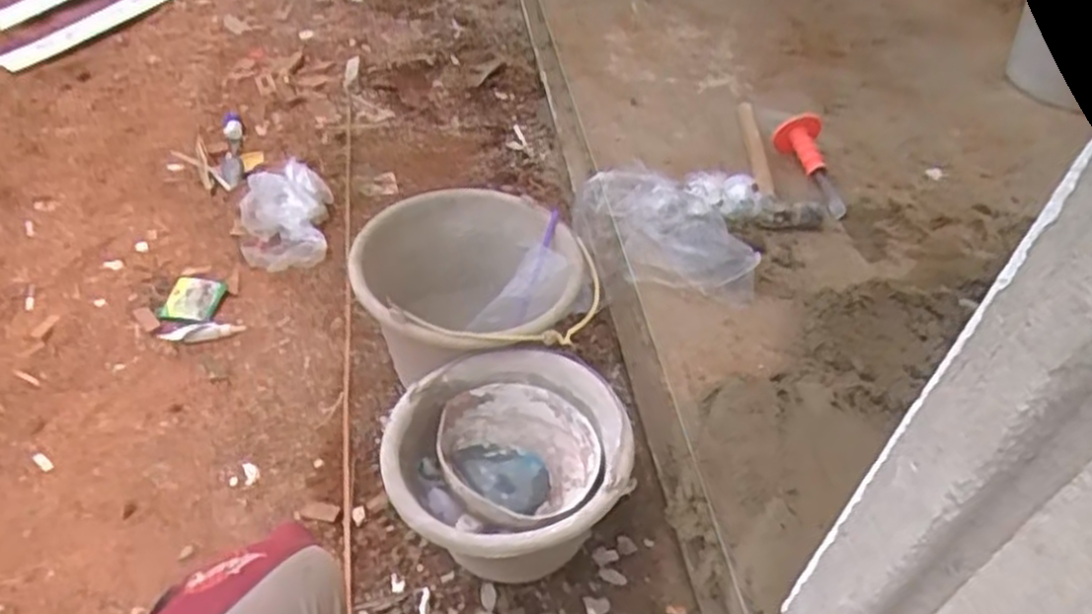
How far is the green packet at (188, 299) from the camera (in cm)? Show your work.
Opposite edges: (158, 317), (226, 285)
Real size ≈ 11.2 cm
Size in pixels = √((226 - 158)² + (317 - 285)²) = 75 px
Focal length ≈ 790 px
Distance = focal length · real size / size in pixels = 790 · 11.2 / 75 = 118.0 cm
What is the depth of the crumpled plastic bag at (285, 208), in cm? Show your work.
Opposite edges: (289, 159), (289, 268)
Real size ≈ 17.5 cm
Size in pixels = 268 - 159 = 109 px
Distance = focal length · real size / size in pixels = 790 · 17.5 / 109 = 126.8 cm
